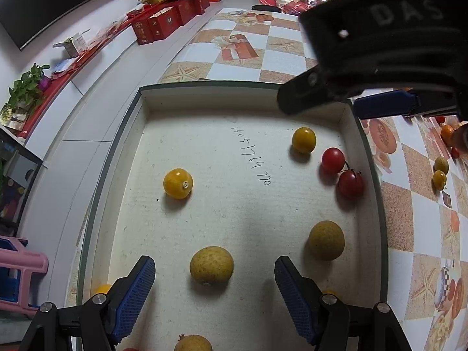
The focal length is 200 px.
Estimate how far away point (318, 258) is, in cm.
12.1
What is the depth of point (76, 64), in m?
0.88
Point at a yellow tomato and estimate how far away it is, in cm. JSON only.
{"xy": [178, 182], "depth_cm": 14.1}
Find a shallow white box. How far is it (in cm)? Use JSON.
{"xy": [147, 119], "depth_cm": 19.0}
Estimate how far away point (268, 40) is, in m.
0.24
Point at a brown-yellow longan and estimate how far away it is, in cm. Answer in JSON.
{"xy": [211, 264], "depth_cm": 11.4}
